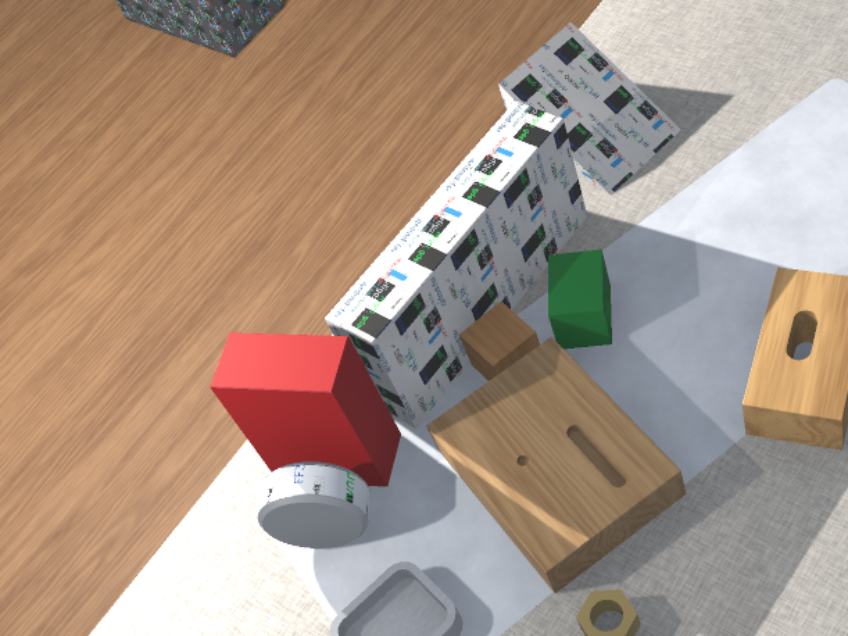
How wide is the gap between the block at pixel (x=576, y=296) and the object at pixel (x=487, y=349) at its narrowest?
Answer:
0.016 m
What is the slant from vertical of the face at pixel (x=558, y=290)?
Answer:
90 deg
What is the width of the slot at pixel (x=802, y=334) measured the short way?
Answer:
0.019 m
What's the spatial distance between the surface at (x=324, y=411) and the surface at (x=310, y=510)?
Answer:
0.077 m
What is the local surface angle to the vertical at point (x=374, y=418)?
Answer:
0 deg
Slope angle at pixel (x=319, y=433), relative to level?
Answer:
90 deg
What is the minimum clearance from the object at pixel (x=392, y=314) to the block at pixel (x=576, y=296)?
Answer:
0.024 m
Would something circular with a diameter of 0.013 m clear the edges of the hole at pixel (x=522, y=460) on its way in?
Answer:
no
